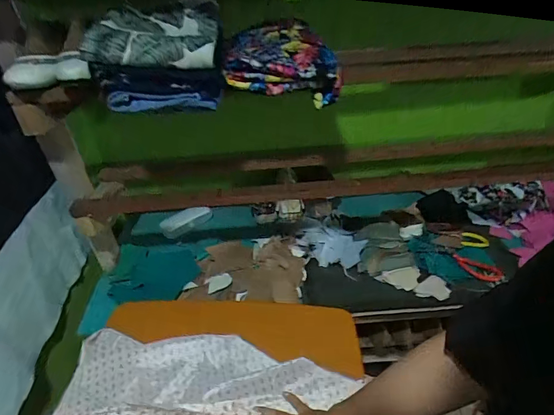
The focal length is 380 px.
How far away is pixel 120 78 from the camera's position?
570mm

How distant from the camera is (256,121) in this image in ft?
2.70

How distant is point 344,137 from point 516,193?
48.8 centimetres

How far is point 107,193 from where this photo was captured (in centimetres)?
90.0

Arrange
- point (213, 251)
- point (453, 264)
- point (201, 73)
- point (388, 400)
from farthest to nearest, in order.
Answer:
1. point (213, 251)
2. point (453, 264)
3. point (201, 73)
4. point (388, 400)

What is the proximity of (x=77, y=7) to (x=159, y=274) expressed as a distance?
1.954 feet

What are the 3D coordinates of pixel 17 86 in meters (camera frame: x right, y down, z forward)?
(-0.416, -0.193, 0.600)

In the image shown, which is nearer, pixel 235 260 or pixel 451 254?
pixel 451 254

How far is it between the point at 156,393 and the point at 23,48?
0.61 meters

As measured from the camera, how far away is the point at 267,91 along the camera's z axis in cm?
62.2

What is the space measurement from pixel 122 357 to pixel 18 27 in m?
0.57

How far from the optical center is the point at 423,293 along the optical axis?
33.85 inches

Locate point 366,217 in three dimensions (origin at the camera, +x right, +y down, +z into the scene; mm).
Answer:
(263, 29, 1099)

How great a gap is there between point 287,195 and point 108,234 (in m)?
0.47

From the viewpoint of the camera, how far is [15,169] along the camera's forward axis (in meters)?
0.74

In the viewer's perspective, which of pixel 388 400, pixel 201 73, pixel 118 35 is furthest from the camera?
pixel 201 73

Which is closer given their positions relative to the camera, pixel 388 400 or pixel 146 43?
pixel 388 400

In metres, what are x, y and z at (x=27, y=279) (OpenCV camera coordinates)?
(-0.498, 0.143, 0.748)

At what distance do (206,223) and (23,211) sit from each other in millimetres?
456

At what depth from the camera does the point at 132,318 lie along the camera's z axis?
0.73 meters

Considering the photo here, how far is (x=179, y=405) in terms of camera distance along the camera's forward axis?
1.845 ft

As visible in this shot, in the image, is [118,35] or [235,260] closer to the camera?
[118,35]

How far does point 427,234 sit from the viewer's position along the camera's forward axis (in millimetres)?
951
